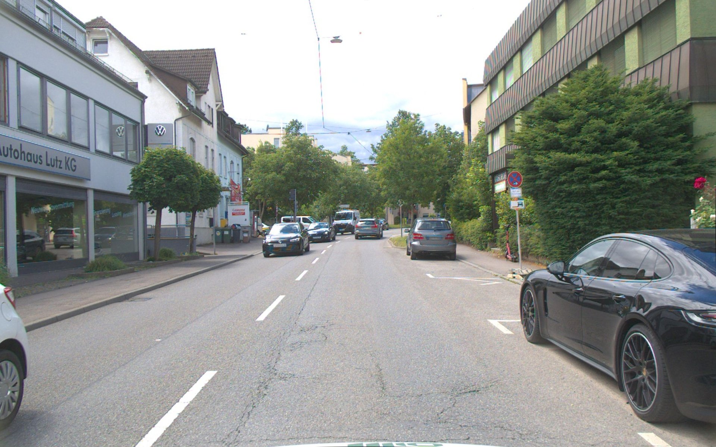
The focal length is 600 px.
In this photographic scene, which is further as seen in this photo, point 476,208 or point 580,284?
point 476,208

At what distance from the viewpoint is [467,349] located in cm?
692

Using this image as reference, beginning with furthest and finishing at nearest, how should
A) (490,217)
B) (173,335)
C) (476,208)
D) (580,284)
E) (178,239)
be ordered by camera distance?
(476,208) > (178,239) > (490,217) > (173,335) > (580,284)

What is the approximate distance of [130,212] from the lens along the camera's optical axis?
1104 inches

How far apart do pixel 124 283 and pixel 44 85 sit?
8436 mm

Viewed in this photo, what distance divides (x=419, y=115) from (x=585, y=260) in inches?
1160

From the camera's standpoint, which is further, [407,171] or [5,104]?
[407,171]

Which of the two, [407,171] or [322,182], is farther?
[322,182]

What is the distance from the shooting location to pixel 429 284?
13843 millimetres

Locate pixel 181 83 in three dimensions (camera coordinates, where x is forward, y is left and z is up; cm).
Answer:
(3694, 1120, 799)

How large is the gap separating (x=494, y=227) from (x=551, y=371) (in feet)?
71.0

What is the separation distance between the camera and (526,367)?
6.11 metres

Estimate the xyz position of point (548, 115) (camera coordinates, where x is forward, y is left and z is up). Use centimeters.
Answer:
(1613, -494, 267)

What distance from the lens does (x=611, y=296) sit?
5.45m

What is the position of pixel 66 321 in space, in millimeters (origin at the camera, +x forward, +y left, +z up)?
(9799, 4839, -1572)

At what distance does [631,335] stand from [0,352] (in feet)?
16.2

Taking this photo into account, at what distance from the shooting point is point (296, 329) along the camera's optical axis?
8.40 metres

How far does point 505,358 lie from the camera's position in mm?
6510

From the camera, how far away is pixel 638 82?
55.5 feet

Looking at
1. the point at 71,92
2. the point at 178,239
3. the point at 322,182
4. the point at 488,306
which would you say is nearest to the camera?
the point at 488,306

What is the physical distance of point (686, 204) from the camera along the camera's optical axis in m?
14.9

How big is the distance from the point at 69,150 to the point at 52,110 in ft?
4.86

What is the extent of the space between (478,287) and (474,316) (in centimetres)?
403
